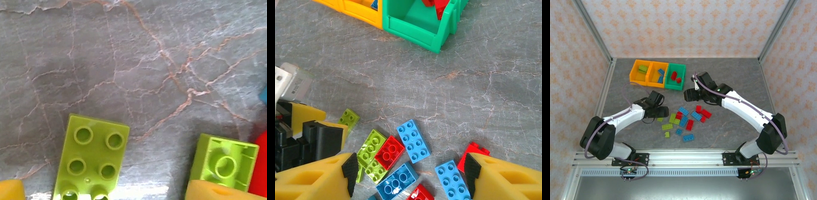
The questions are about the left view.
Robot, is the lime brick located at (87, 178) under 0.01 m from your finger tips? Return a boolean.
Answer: False
